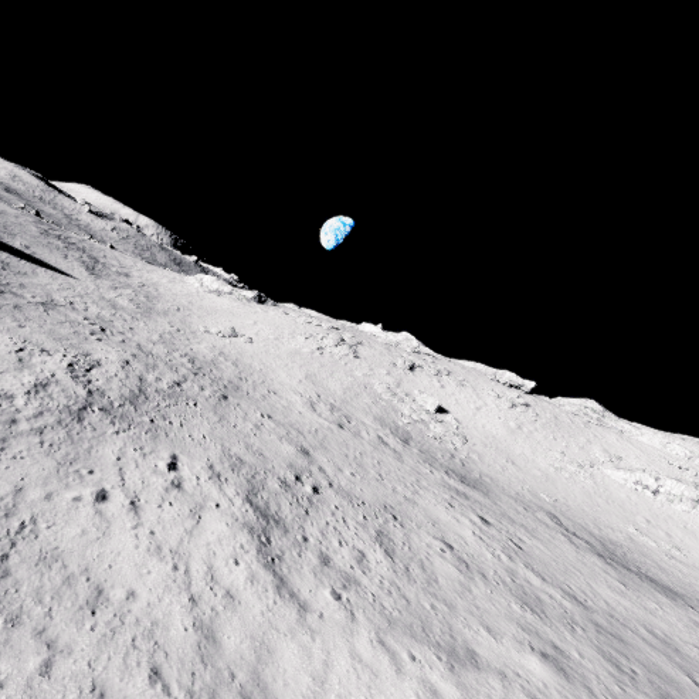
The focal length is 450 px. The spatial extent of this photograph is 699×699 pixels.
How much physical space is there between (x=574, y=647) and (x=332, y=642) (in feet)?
29.6

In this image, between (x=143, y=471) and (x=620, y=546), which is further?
(x=620, y=546)

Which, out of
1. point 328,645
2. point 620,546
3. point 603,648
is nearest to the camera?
point 328,645

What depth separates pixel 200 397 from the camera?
24880 millimetres

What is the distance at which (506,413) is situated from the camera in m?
49.6

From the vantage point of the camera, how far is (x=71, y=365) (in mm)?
21498

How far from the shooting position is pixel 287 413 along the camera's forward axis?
2899cm

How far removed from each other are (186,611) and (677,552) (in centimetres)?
3680

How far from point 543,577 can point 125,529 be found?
55.5 ft

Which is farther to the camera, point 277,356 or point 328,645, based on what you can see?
point 277,356

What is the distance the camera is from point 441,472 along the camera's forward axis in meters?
30.3

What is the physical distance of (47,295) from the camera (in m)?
33.6

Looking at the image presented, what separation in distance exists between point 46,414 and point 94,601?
30.1 ft

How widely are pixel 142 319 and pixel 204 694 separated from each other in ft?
119

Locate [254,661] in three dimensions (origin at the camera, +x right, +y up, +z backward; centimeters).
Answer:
(-217, -714, -993)

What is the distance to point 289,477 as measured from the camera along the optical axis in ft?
64.5

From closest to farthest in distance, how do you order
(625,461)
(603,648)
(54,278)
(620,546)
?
(603,648) < (620,546) < (54,278) < (625,461)

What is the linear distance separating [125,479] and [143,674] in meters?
7.31

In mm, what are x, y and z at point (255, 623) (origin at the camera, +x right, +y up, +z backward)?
(-2369, -6933, -11039)

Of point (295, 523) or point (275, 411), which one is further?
point (275, 411)

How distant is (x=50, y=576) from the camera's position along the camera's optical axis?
390 inches

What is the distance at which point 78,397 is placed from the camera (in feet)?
61.3

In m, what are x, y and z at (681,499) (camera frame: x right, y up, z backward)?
(29.30, -13.43, -39.99)
